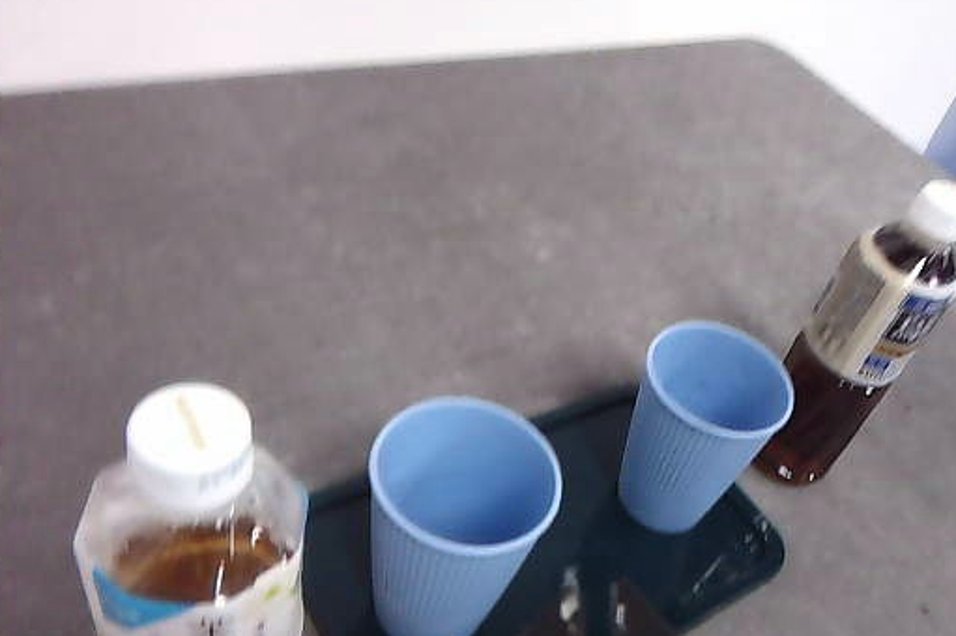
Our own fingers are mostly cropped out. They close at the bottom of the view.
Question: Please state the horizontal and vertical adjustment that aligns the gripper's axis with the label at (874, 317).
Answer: It's 6.0 in right and 1.9 in down.

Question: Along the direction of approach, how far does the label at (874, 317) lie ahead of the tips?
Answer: Estimated 14.1 in.

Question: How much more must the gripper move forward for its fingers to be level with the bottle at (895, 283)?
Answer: About 13.8 in.

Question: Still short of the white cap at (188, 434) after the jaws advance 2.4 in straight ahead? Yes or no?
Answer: yes

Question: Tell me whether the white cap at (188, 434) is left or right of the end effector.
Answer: Looks like left.

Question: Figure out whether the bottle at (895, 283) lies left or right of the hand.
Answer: Right, no doubt.

